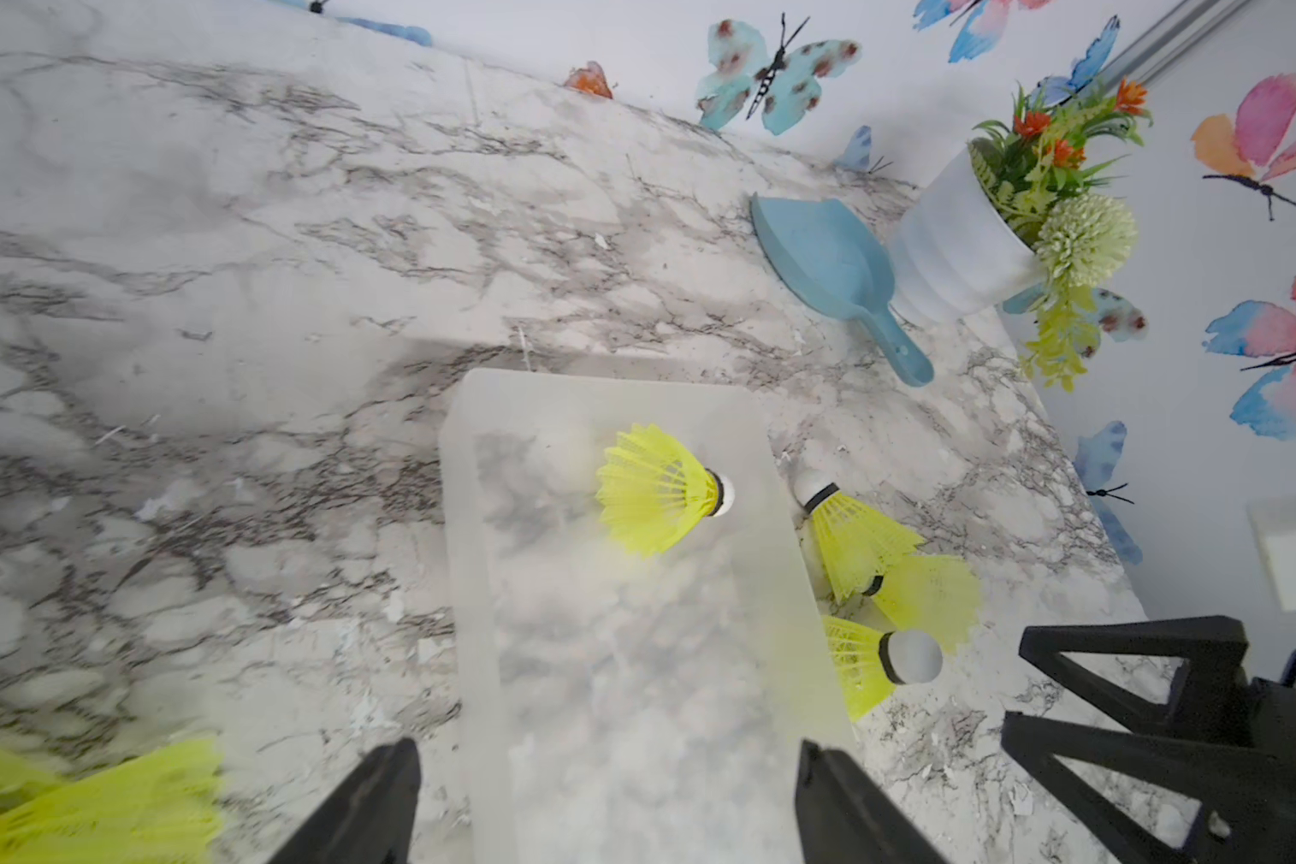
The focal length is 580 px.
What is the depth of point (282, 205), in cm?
30.6
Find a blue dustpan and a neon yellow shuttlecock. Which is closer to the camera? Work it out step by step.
Blue dustpan: pixel (826, 254), depth ≈ 52.0 cm
Neon yellow shuttlecock: pixel (660, 493), depth ≈ 29.4 cm
Comparison: 29.4 < 52.0
Answer: neon yellow shuttlecock
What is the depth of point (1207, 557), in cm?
55.4
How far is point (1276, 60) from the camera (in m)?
0.510
